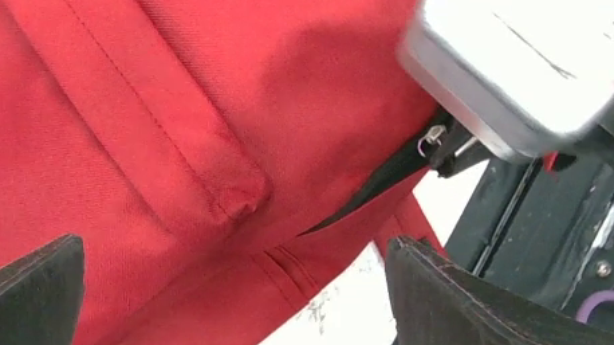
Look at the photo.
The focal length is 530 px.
(1) Would the tool's pointing direction hit within 30 mm of the bag seen at (161, 57)? Reply YES or NO.
Solution: NO
(2) Depth to the bag seen at (161, 57), please. Answer in a sentence.
Solution: The bag seen at (161, 57) sits about 256 mm away.
